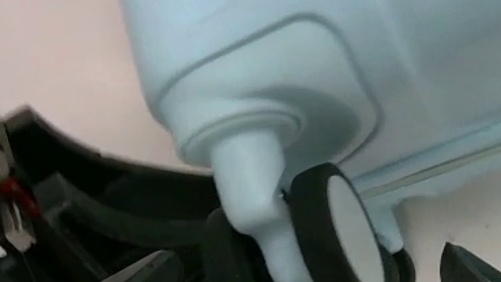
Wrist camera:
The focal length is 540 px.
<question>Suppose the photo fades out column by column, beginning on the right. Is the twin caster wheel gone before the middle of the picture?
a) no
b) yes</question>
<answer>b)</answer>
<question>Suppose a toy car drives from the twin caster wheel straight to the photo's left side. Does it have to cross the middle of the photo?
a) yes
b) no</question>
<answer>a)</answer>
